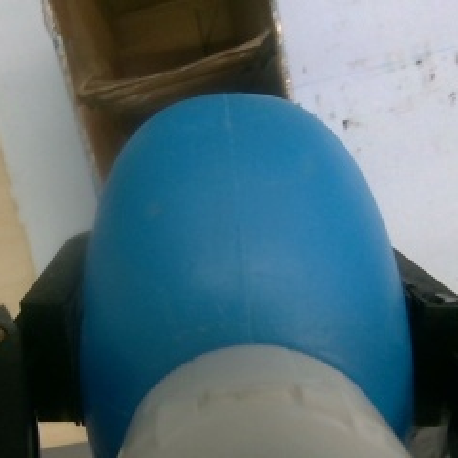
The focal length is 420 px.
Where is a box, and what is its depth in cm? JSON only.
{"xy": [153, 52], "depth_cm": 35.1}
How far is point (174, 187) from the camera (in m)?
0.077
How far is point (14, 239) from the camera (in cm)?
40.7
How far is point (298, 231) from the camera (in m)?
0.072
